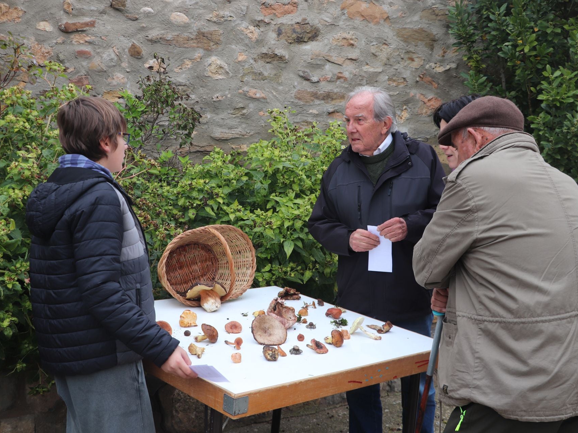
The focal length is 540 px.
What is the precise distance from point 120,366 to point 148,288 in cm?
27

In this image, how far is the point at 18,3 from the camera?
349 cm

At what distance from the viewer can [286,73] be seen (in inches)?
172

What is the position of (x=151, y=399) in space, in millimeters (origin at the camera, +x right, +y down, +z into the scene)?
(-797, 1061, 3115)

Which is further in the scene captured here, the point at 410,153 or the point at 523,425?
the point at 410,153

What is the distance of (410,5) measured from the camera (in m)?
4.69

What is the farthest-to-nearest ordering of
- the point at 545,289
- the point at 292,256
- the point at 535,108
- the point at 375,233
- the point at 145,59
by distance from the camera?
the point at 535,108
the point at 145,59
the point at 292,256
the point at 375,233
the point at 545,289

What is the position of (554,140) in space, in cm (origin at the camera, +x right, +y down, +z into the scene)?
(211, -61, 432)

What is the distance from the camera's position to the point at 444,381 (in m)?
1.71

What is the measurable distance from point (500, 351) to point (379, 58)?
3.53m

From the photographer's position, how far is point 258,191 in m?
3.29

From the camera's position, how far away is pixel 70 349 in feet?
5.49

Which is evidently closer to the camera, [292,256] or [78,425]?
[78,425]

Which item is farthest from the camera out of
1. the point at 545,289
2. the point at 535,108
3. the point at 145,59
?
the point at 535,108

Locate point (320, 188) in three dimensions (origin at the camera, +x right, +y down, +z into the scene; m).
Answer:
(0.17, -0.16, 3.03)

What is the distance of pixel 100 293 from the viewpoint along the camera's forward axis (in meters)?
1.61

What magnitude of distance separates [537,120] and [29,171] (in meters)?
3.77

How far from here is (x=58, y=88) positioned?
129 inches

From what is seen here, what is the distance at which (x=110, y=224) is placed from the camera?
1.65 m

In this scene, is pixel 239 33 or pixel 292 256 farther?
pixel 239 33

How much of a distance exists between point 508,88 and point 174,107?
9.62 feet

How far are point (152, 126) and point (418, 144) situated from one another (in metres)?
1.87

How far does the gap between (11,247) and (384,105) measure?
186 centimetres
